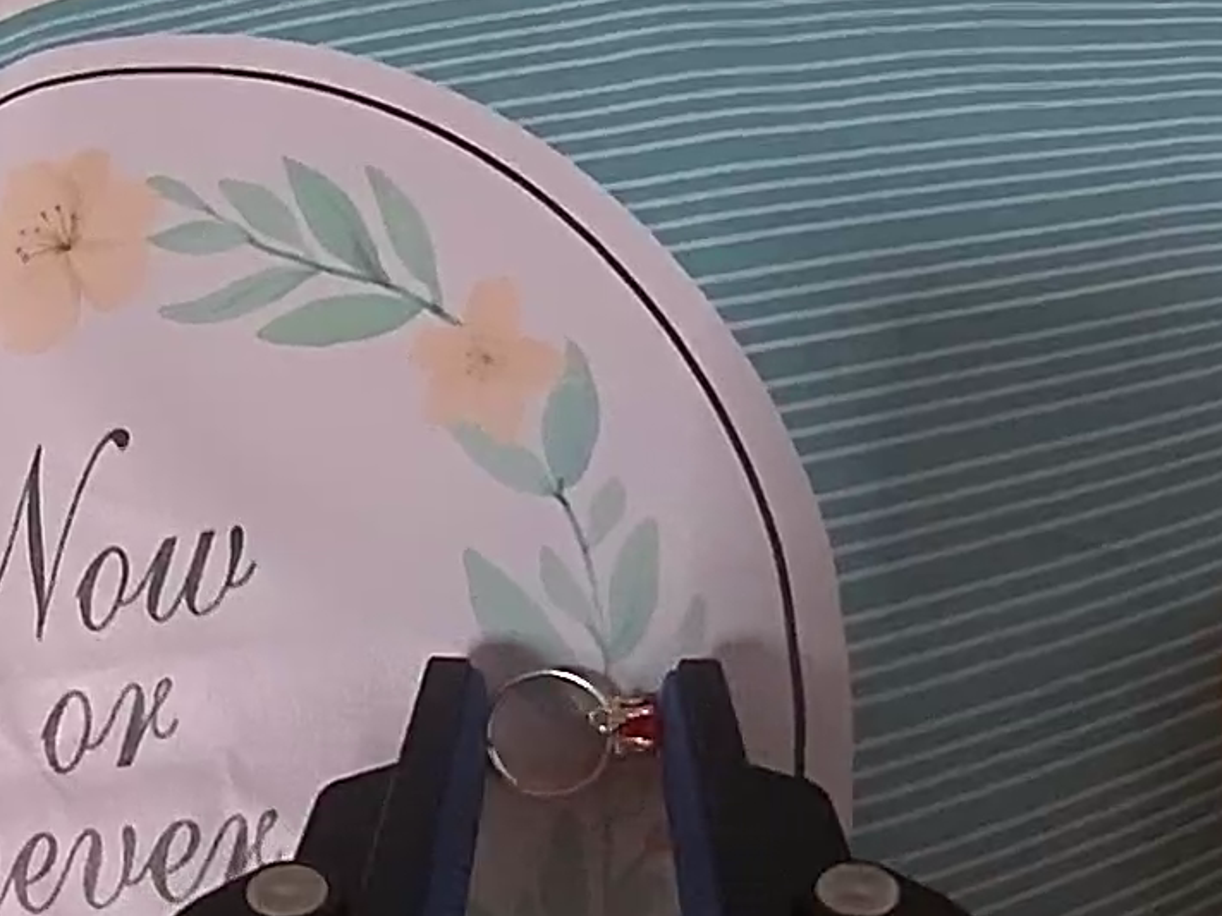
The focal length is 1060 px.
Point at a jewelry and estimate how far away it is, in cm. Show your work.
Location: (619, 729)
Edges: (574, 672), (574, 793)
Span in pixels = 793 − 672 = 121 px
Real span ≈ 1.6 cm
Depth = focal length × real span / span in pixels = 1060 × 1.6 / 121 = 14.0 cm
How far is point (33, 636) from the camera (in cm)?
13.1
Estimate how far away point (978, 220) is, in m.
0.157
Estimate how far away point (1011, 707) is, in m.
0.135
